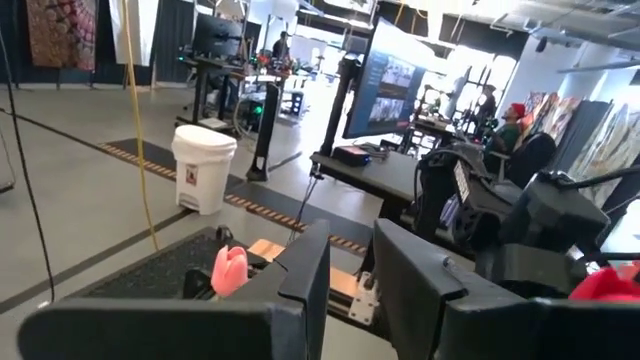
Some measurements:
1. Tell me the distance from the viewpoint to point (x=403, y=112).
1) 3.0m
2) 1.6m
2) 1.6m
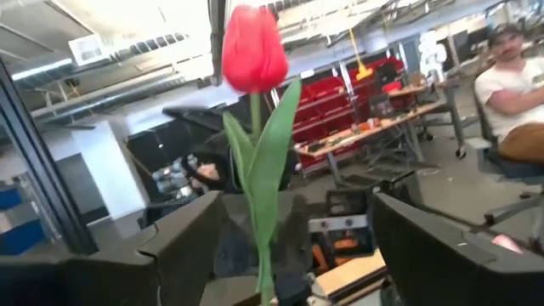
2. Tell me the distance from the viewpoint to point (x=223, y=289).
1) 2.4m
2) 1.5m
1) 2.4m
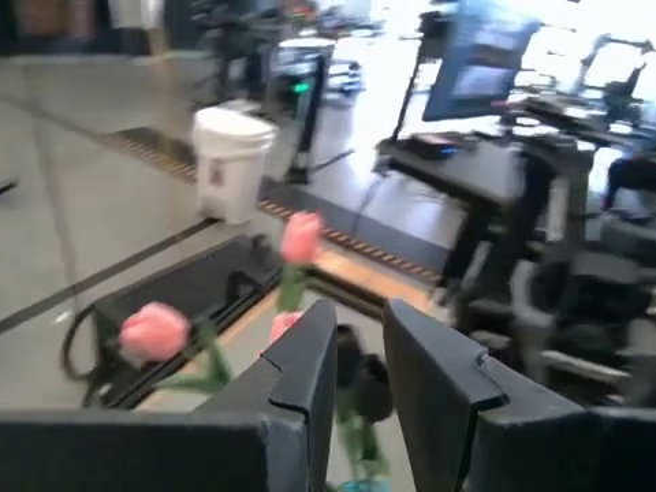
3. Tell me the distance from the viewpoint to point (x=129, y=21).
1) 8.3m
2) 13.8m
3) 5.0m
3) 5.0m
